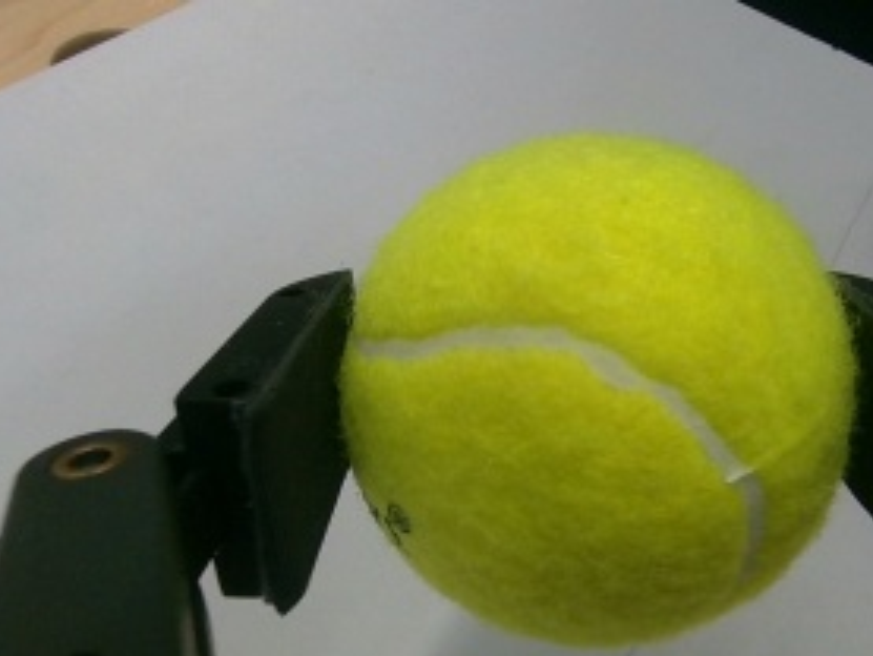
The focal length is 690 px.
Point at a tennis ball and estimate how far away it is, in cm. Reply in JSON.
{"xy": [600, 354], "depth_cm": 7.5}
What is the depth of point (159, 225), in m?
0.24
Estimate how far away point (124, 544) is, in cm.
6.2
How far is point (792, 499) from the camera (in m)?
0.08
